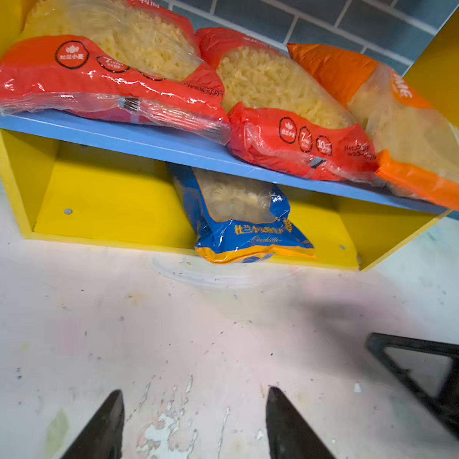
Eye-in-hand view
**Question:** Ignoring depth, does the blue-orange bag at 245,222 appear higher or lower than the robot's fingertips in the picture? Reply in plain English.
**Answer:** The blue-orange bag at 245,222 is higher in the picture.

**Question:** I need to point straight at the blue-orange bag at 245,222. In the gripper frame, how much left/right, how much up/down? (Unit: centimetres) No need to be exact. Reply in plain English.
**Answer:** Aligning the claw with the blue-orange bag at 245,222 in the gripper's own frame takes 7 centimetres to the right and 2 centimetres down.

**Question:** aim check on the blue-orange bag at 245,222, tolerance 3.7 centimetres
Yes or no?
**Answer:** No

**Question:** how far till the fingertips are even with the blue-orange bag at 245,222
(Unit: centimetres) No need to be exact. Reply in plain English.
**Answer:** Projected onto the approach axis, the distance from the fingertips to the blue-orange bag at 245,222 comes to 22 centimetres.

